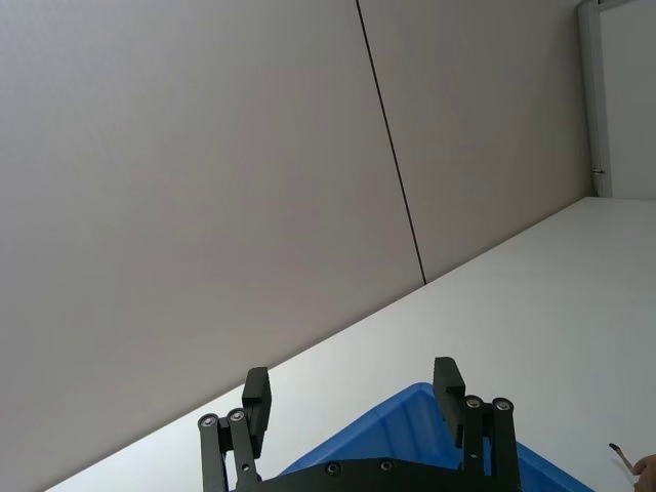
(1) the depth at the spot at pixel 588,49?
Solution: Maybe 27.7 inches.
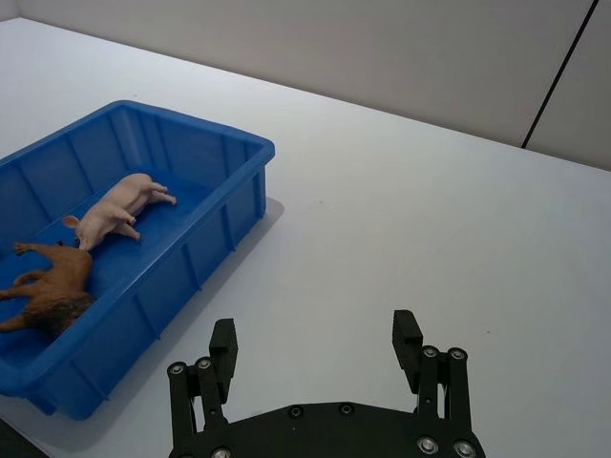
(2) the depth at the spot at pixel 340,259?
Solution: Maybe 12.6 inches.
